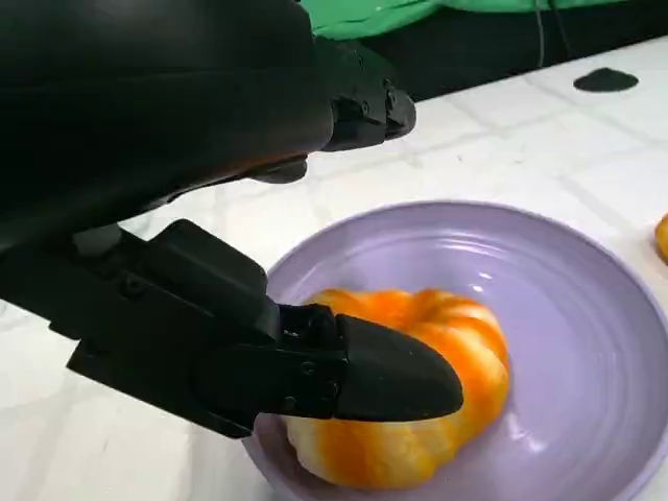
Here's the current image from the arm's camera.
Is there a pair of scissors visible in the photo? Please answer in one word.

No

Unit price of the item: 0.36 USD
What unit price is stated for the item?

0.36 USD

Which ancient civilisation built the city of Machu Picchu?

The Inca civilisation

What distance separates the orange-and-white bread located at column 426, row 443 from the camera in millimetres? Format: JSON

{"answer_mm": 145}

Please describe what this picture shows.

A black robotic gripper is positioned over a purple plate holding a rounded orange-and-white item, on a white surface with a green and black background.

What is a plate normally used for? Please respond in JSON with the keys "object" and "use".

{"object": "plate", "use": "holding and serving food"}

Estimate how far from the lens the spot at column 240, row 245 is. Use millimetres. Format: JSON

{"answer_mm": 328}

